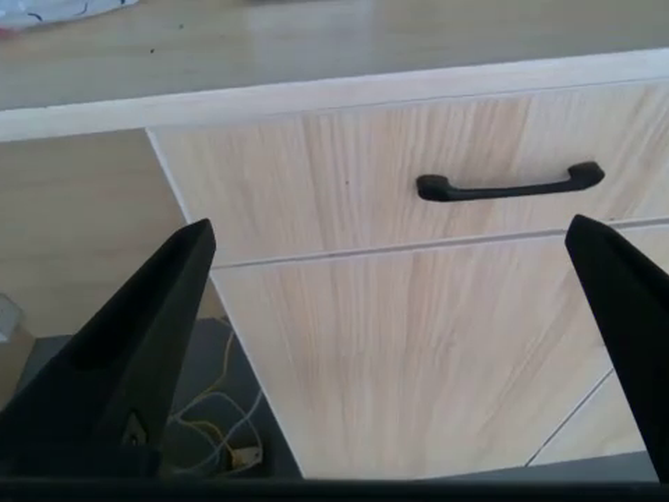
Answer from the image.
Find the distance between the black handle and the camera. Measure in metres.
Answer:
Approximately 0.307 metres.
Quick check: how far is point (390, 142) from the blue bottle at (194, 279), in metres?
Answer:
The camera can't see the blue bottle from here.
